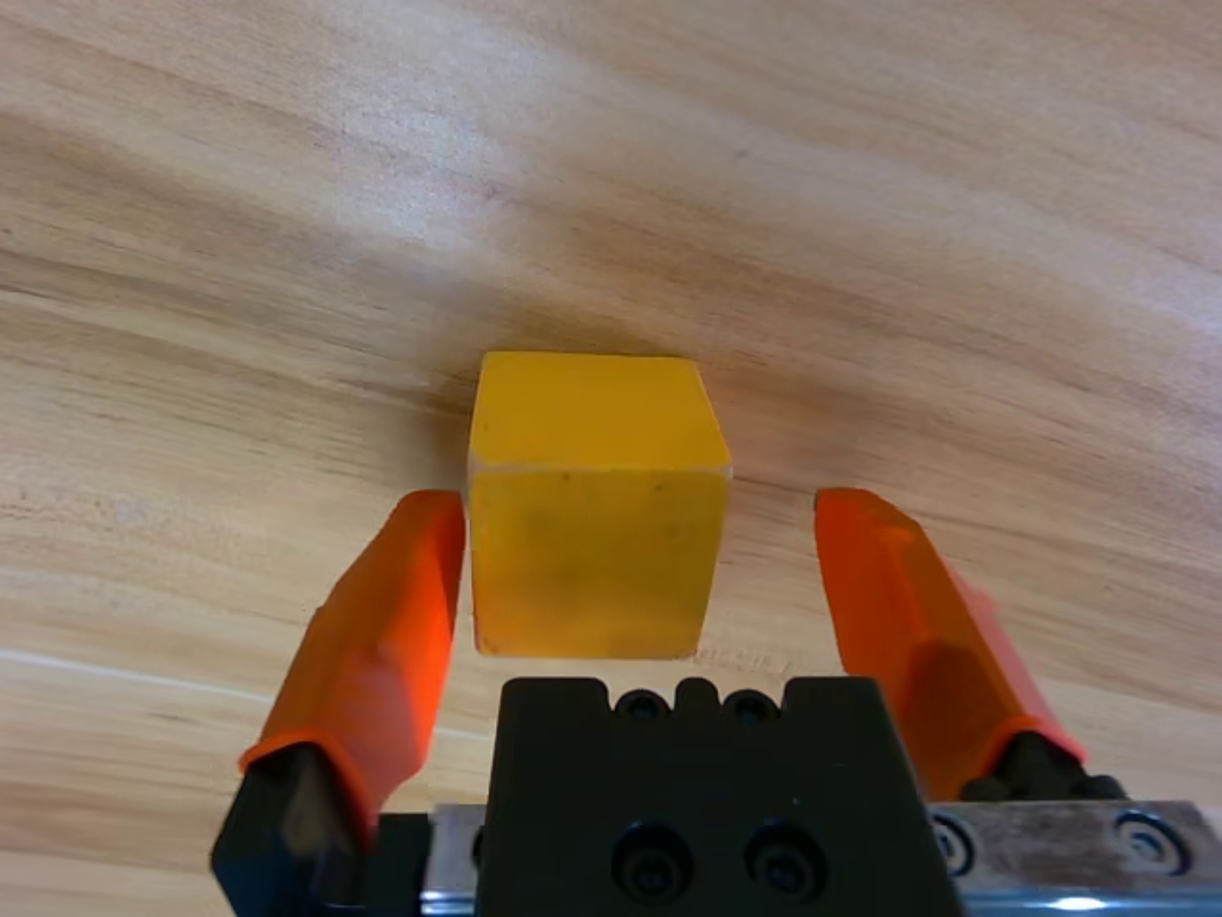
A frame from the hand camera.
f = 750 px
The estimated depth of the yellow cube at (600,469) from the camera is 10.6 cm.
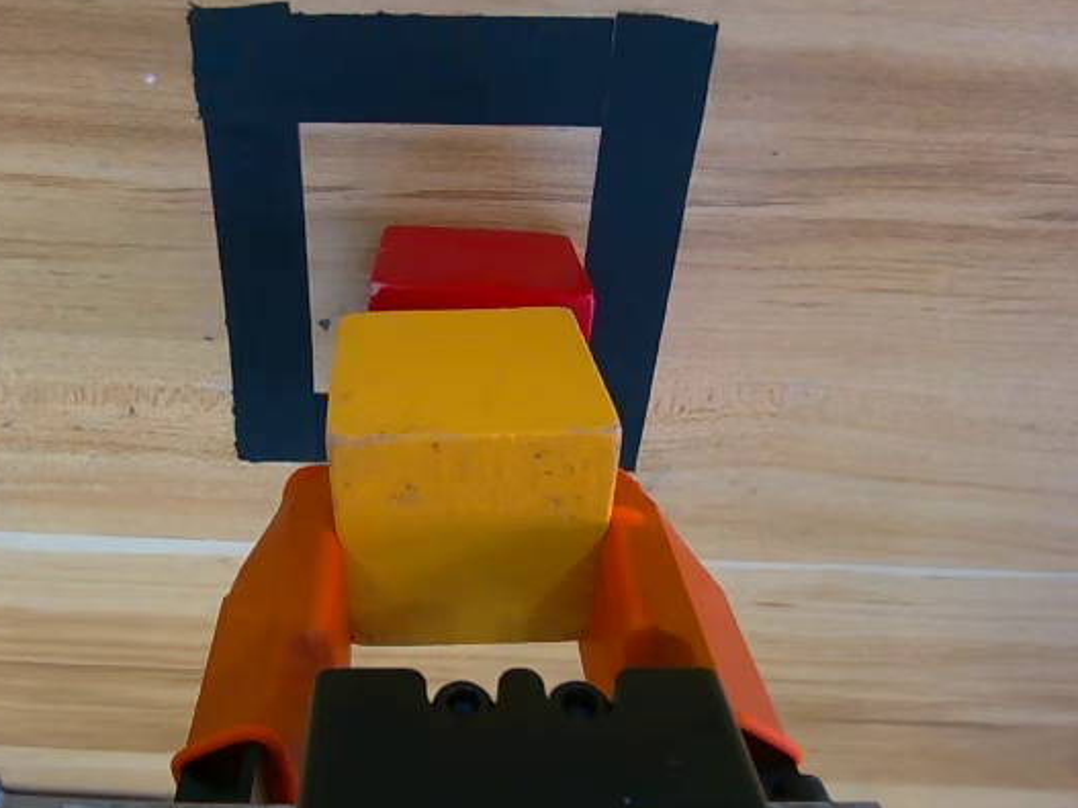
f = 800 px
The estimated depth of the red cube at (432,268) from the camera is 15.0 cm.
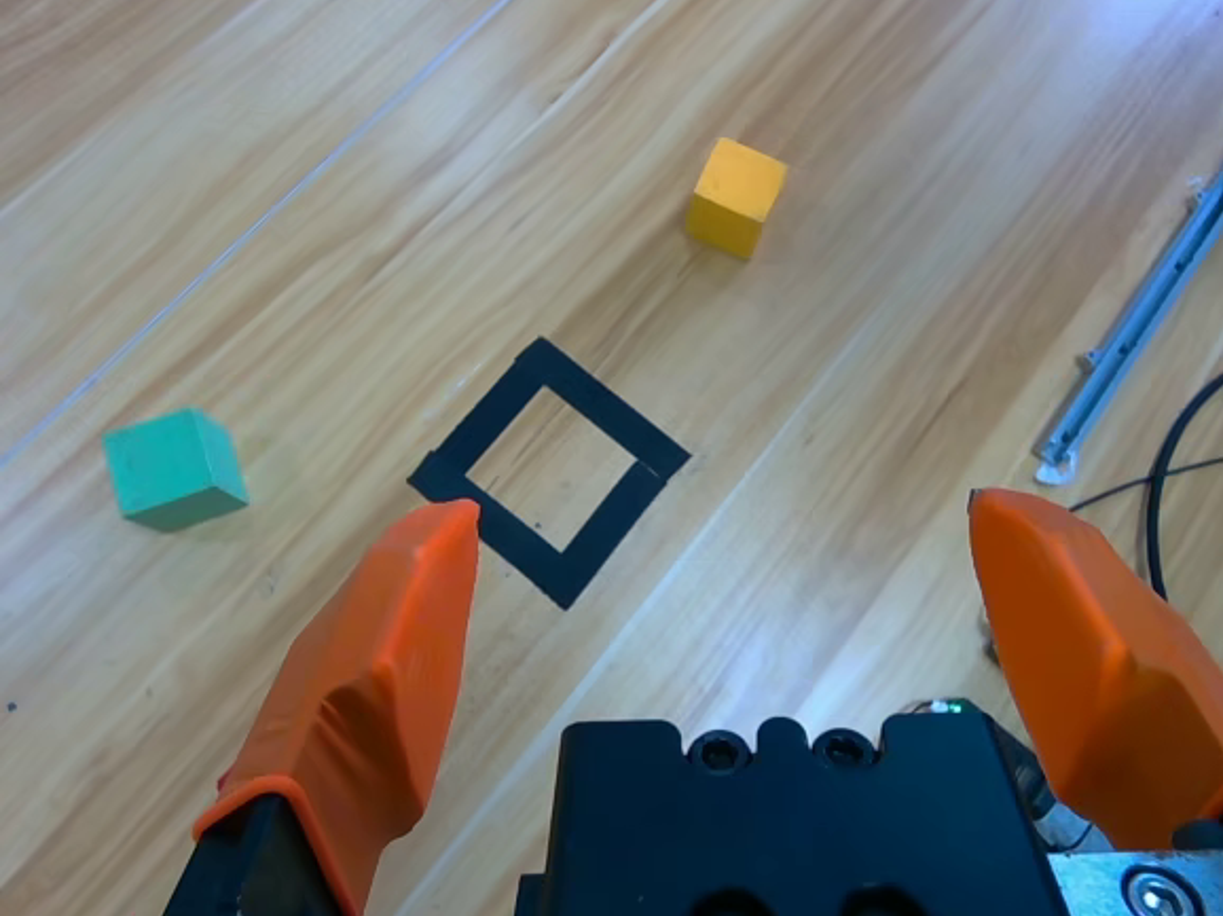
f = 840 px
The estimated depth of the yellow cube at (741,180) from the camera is 42.9 cm.
